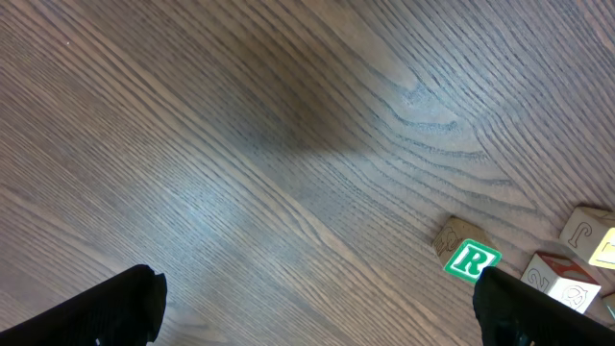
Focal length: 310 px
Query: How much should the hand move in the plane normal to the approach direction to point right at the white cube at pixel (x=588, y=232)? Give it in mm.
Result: right by 193 millimetres / down by 57 millimetres
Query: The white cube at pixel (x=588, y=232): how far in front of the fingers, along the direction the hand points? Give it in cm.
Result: 10.3 centimetres
